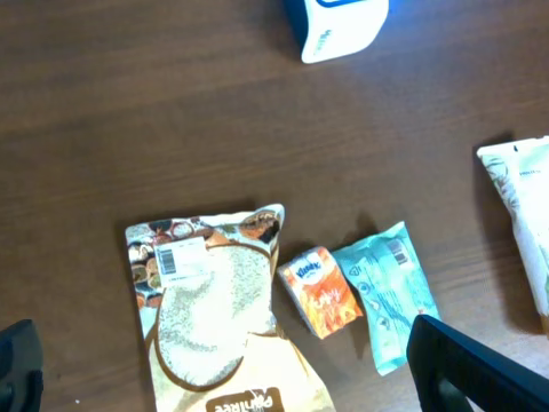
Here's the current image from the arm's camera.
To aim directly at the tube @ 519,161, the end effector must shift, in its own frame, down.
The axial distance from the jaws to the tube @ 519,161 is 30.9 centimetres.
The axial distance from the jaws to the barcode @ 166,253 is 23.1 centimetres.
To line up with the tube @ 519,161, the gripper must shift right.
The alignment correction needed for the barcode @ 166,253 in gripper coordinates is 5.8 centimetres left and 12.6 centimetres down.
